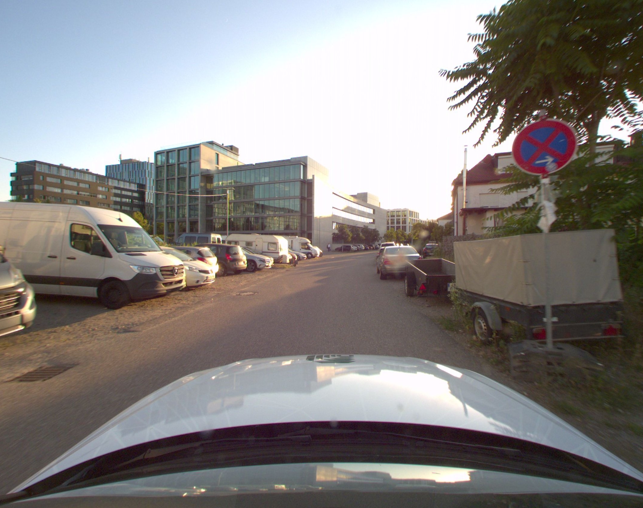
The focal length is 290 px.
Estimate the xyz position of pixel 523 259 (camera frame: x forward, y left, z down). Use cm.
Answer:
(363, -253, 6)

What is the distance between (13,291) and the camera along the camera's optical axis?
180 inches

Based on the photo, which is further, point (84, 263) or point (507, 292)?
point (84, 263)

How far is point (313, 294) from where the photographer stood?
9472mm

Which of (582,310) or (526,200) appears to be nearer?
(582,310)

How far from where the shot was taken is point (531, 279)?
3642mm

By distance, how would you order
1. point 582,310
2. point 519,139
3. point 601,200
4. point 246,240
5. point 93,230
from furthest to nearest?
1. point 246,240
2. point 93,230
3. point 601,200
4. point 582,310
5. point 519,139

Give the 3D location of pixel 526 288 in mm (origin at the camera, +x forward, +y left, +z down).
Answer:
(3658, -2577, 426)

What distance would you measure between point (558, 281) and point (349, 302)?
493cm

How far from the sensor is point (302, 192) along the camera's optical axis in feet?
200

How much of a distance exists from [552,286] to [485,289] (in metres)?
0.99

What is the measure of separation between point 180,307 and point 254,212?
57708mm

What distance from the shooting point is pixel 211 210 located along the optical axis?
72.7 m

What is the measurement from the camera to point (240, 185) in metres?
64.7

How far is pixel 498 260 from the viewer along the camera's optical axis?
4.09 metres

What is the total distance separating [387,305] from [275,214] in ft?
182

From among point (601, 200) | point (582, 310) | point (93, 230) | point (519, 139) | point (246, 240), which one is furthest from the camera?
point (246, 240)

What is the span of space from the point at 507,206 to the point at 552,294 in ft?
6.08

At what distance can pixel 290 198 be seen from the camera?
5963 centimetres

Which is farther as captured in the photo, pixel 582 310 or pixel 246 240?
pixel 246 240

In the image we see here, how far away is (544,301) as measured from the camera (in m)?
3.64

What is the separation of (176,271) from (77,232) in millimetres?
2505

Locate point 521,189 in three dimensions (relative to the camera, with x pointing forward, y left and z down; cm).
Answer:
(484, -337, -108)
